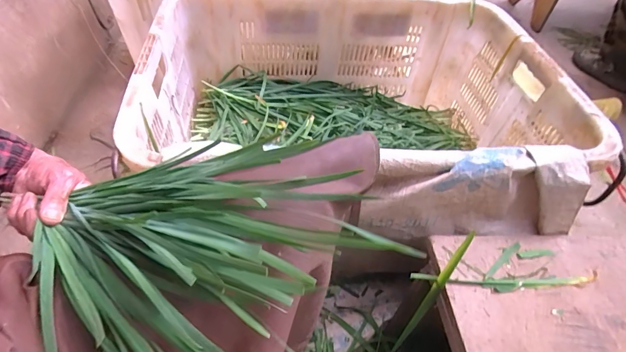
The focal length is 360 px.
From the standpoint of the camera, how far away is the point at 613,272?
0.476m

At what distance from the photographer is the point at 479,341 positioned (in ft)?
1.307

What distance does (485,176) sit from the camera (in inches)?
17.95

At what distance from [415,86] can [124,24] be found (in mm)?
697

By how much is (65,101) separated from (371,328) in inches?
36.43

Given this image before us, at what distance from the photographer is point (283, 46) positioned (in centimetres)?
82.0

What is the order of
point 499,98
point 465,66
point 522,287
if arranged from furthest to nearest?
point 465,66, point 499,98, point 522,287

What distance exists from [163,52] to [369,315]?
56.1 centimetres

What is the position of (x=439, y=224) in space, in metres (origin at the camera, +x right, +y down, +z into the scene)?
(0.172, 0.067, 0.507)

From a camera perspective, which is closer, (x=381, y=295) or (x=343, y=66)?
(x=381, y=295)

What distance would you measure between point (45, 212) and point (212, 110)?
469 mm

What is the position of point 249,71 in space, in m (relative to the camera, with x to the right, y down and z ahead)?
(-0.145, -0.238, 0.821)

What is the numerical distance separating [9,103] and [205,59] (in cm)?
41.2

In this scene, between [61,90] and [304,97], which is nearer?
[304,97]

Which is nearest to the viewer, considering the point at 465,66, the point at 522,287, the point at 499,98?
the point at 522,287

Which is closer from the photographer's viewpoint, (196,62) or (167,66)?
(167,66)

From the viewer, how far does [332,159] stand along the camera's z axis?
0.364 metres

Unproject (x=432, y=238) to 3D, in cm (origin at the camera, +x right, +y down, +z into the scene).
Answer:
(15.4, 8.0, 47.9)

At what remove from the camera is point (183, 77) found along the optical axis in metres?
0.724

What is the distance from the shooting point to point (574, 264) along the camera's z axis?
47.5 centimetres

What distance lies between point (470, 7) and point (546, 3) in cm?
98.9

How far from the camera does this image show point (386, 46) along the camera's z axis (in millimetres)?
851

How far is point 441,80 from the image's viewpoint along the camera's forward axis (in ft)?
2.952
